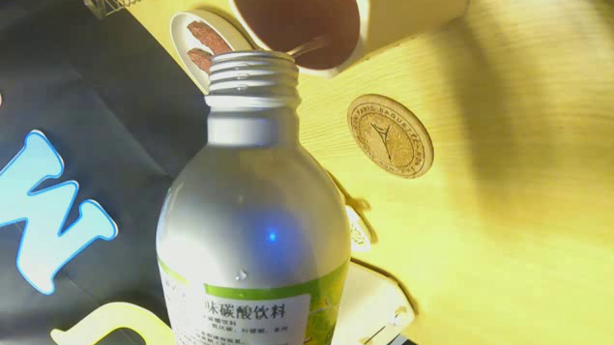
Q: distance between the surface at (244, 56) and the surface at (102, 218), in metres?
around 0.666m
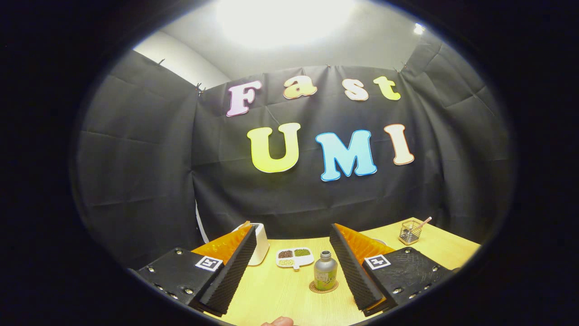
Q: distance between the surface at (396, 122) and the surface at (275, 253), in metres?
around 1.136m
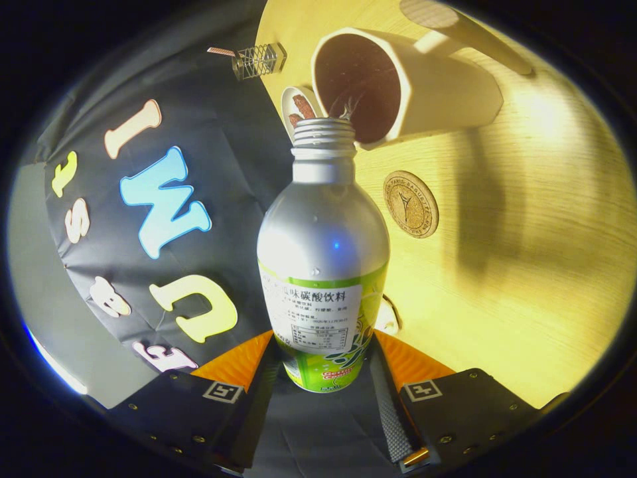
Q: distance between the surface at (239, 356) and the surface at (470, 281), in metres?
around 0.239m
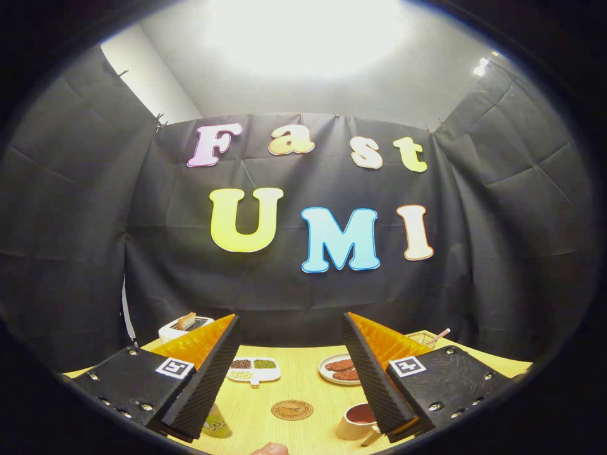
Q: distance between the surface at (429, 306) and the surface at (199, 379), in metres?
around 1.055m
